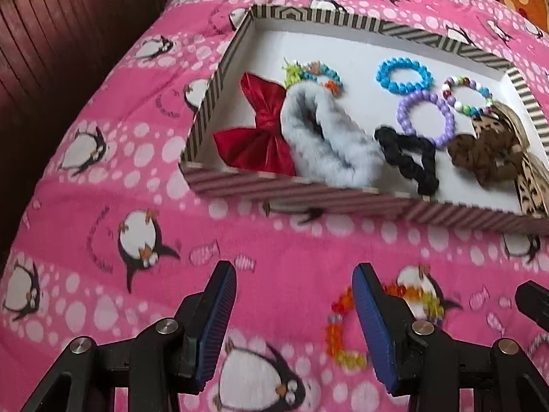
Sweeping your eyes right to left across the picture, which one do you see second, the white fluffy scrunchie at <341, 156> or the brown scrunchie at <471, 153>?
the white fluffy scrunchie

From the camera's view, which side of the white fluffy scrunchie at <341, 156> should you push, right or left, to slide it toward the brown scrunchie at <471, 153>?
left

